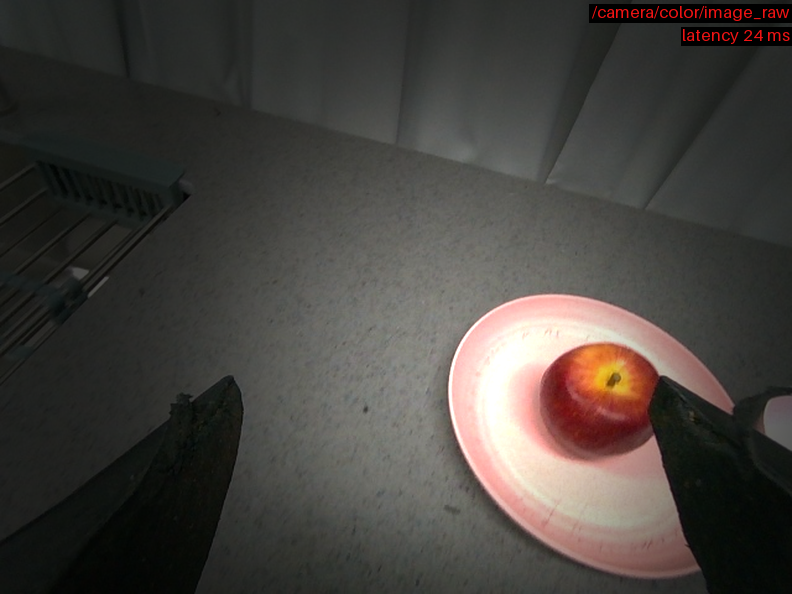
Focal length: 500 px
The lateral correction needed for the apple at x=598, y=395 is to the right.
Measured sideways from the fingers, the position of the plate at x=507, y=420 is 3.0 inches to the right.
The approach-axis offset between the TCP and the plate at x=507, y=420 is 8.0 inches.
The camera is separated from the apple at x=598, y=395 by 12.6 inches.
